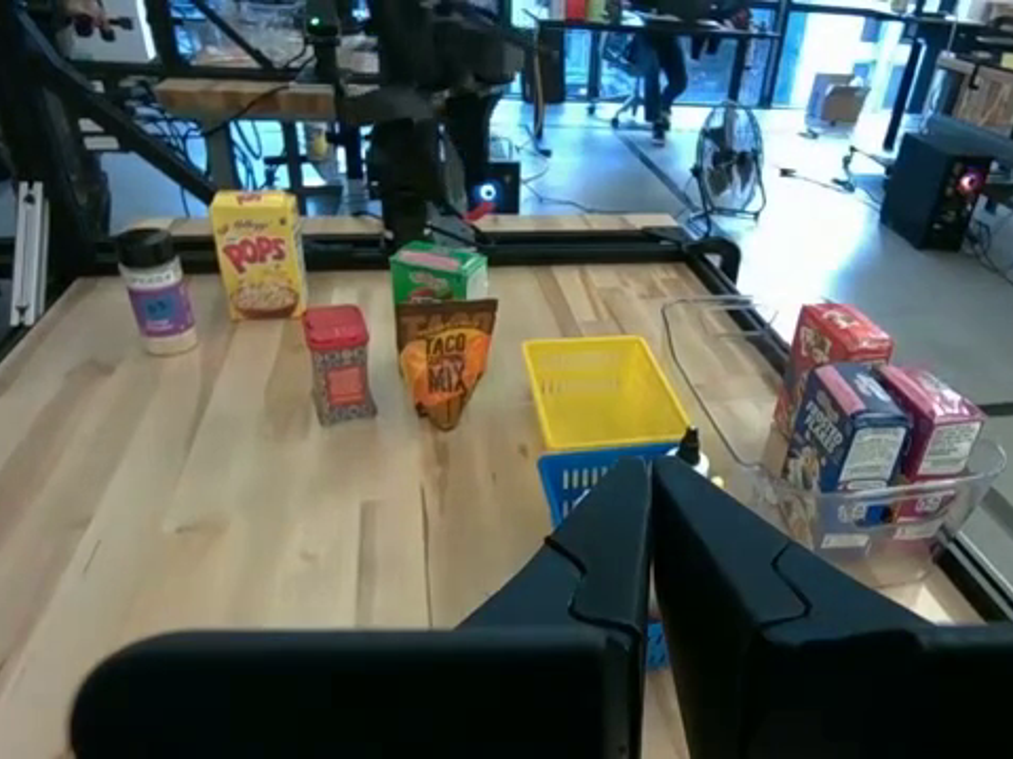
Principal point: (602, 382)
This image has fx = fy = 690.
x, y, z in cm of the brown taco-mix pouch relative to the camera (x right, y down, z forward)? (-12.1, -4.0, 54.5)
